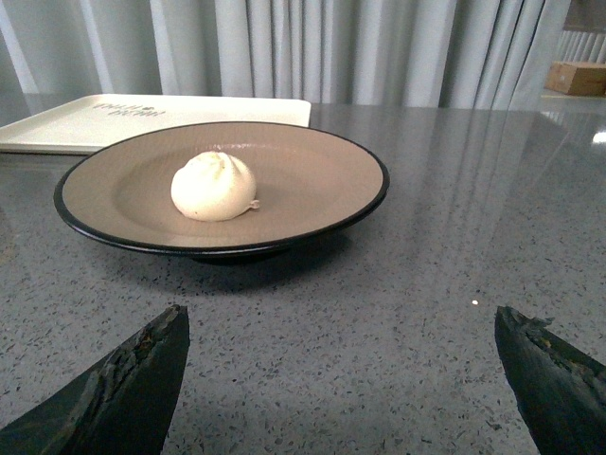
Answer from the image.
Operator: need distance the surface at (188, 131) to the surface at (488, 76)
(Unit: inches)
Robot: 22 inches
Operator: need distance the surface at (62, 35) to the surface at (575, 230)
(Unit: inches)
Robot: 34 inches
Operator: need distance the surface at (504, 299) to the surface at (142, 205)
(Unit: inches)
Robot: 9 inches
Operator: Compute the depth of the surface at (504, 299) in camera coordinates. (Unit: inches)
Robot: 9 inches
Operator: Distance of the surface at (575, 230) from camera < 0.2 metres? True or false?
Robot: false
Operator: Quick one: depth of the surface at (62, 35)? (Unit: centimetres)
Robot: 69 centimetres
